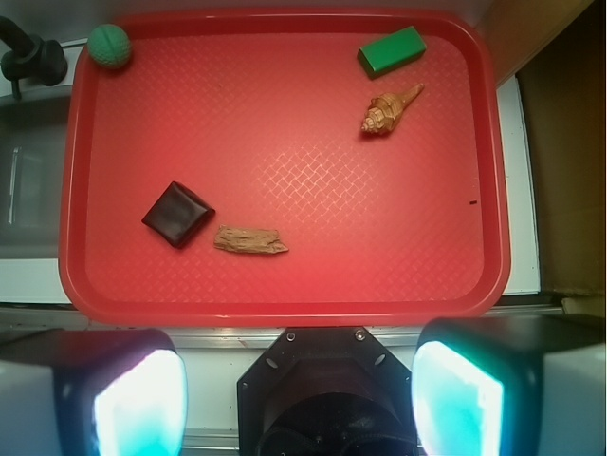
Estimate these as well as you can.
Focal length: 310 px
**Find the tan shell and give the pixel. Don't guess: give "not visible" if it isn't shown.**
column 389, row 110

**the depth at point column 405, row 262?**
Approx. 0.283 metres

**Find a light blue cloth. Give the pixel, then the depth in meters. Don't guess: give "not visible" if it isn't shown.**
not visible

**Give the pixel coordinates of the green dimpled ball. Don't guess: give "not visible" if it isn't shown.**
column 108, row 45

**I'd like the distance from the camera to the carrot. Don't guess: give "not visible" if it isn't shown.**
not visible

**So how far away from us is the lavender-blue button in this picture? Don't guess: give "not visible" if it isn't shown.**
not visible

